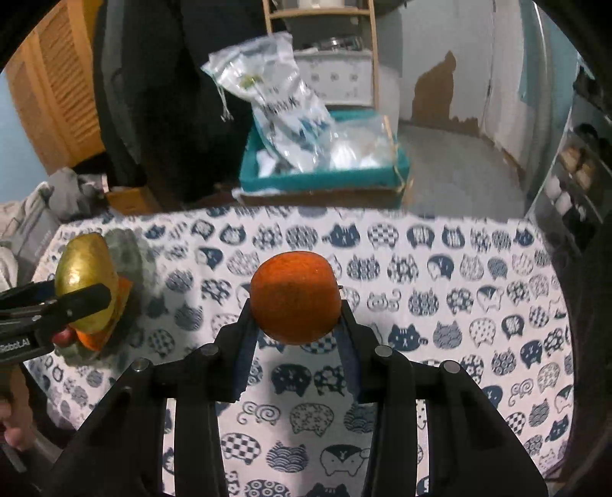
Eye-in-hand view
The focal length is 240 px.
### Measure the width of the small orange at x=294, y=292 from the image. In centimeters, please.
3.8 cm

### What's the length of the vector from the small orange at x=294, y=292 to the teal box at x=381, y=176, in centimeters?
41.1 cm

